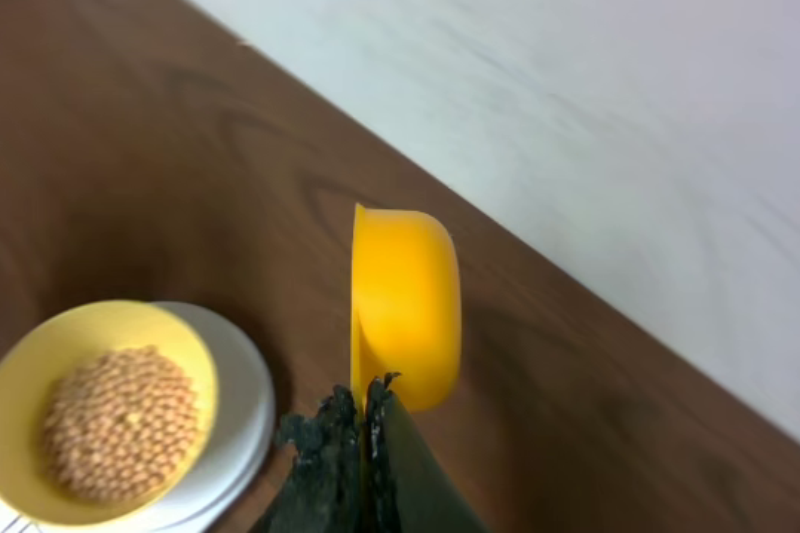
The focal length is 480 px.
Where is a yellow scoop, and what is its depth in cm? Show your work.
Pixel: (404, 294)
Edges: (353, 307), (459, 309)
Apparent size = √((459 - 353)² + (309 - 307)²) = 106 px
Actual size ≈ 2.9 cm
Depth = focal length · actual size / apparent size = 480 · 2.9 / 106 = 13.1 cm
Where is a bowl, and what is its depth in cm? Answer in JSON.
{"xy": [97, 327], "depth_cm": 29.3}
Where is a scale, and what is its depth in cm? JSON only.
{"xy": [202, 495], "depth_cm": 28.3}
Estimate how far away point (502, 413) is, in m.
0.377
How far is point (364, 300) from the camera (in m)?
0.122
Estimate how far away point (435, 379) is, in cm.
12.8
